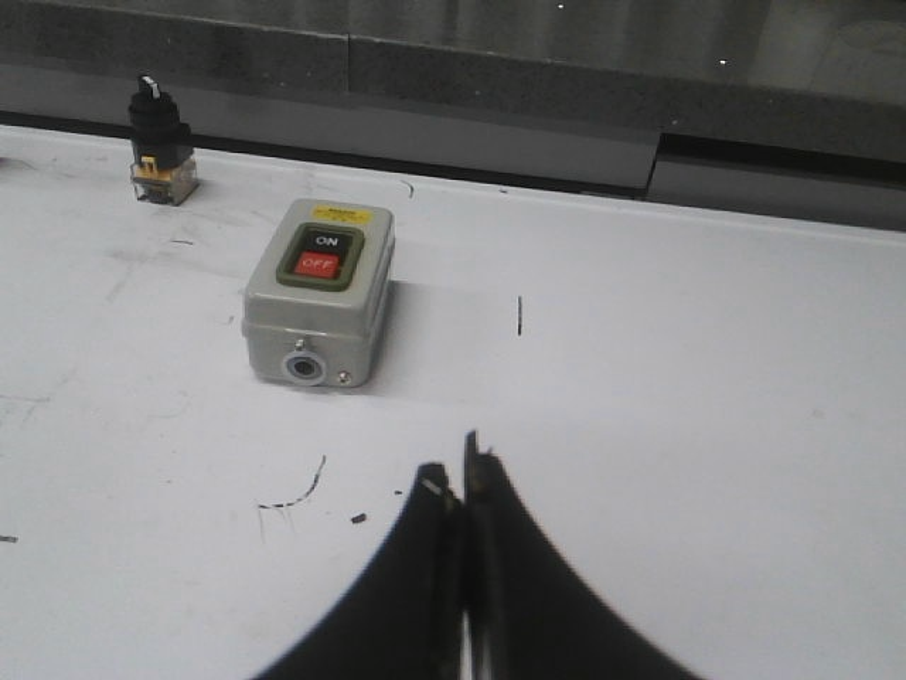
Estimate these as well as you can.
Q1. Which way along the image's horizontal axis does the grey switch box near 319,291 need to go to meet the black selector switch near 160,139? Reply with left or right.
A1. left

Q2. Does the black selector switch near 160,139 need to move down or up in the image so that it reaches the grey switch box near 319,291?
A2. down

